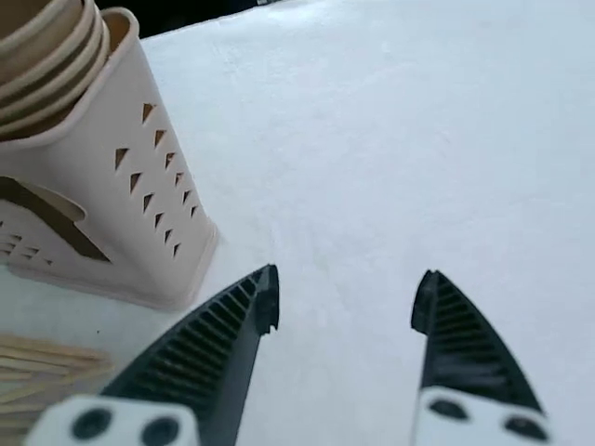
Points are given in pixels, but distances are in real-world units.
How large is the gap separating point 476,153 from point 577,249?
0.102m

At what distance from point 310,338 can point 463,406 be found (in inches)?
7.58

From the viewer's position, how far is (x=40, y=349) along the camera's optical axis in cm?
26.1

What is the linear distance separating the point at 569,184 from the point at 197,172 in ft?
0.943

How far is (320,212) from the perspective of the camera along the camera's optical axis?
31.3 centimetres

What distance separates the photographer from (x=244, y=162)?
1.122ft

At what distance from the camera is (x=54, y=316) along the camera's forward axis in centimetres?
27.5

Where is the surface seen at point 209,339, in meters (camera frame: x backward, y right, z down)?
(-0.099, -0.022, 0.027)

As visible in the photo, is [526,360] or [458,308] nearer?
[458,308]

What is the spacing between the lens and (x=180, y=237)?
240 millimetres

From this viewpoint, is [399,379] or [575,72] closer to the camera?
[399,379]

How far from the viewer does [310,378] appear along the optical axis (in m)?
0.249

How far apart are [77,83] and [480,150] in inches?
11.54

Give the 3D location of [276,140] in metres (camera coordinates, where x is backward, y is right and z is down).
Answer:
(-0.354, -0.024, -0.070)

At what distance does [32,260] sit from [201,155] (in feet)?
0.483

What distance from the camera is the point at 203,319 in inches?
4.18

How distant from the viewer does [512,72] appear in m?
0.388

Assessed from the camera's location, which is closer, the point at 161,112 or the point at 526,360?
the point at 161,112

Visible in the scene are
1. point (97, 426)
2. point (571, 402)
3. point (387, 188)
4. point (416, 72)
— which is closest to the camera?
point (97, 426)

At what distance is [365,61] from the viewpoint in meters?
0.405

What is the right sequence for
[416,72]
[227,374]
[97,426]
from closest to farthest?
[97,426]
[227,374]
[416,72]

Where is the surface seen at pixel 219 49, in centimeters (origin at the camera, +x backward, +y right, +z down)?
(-42.3, -8.6, -17.5)

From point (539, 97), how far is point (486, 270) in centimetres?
18.8
